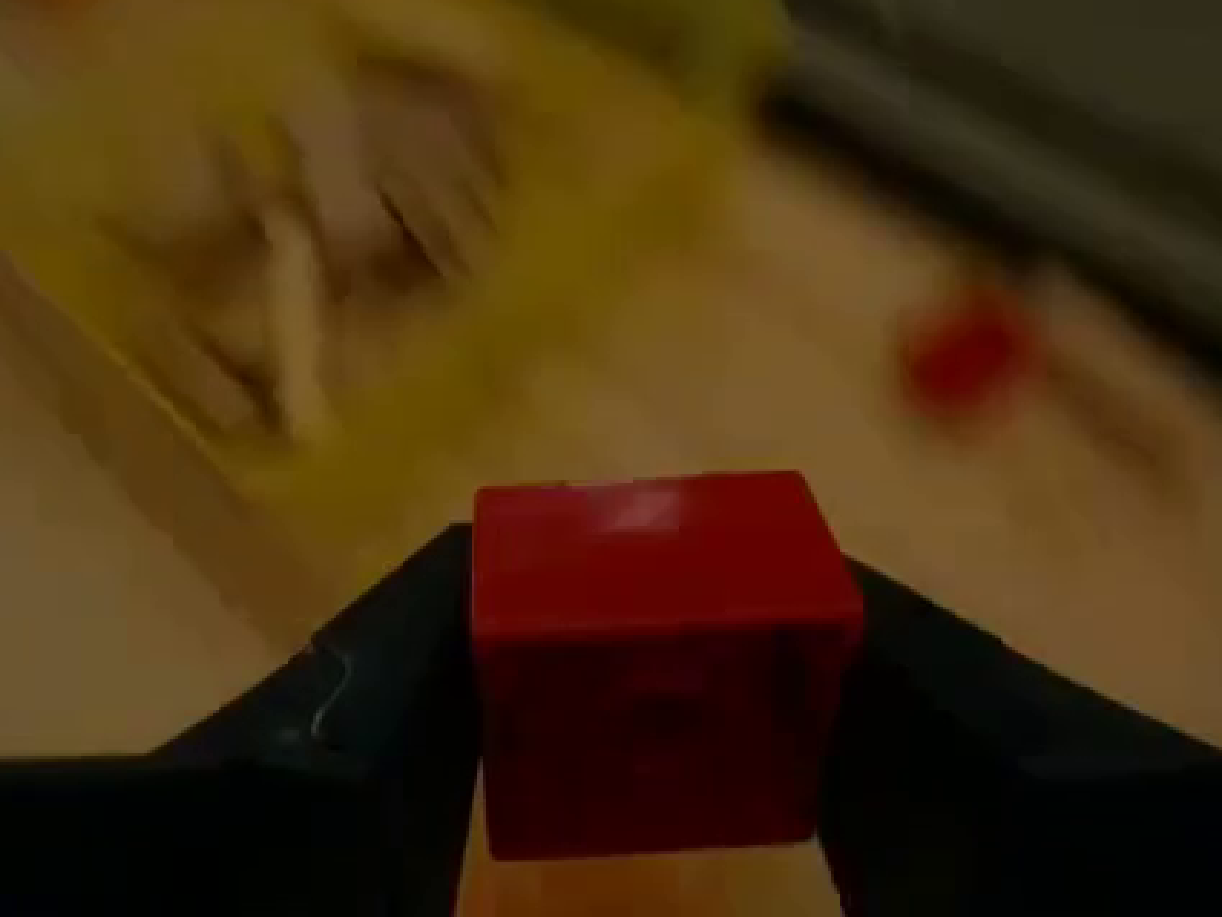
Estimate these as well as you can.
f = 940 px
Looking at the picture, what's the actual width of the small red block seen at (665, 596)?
3.2 centimeters
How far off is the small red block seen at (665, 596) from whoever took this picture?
7.9 centimeters
